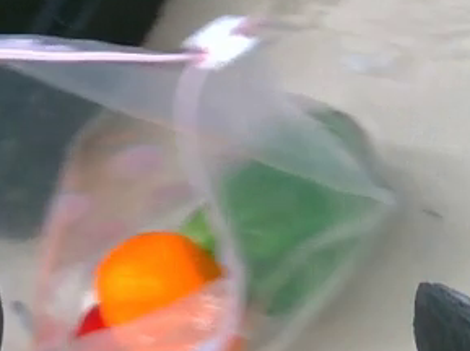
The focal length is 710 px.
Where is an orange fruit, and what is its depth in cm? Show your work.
Pixel: (156, 268)
Endpoints: (96, 298), (199, 247)
Size in pixels = sqrt((199 - 96)^2 + (298 - 247)^2) = 115 px
Actual size ≈ 5.5 cm
Depth = focal length * actual size / size in pixels = 710 * 5.5 / 115 = 34.0 cm
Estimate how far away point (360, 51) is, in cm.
48.3
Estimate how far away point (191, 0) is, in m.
0.56
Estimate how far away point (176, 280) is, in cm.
33.0
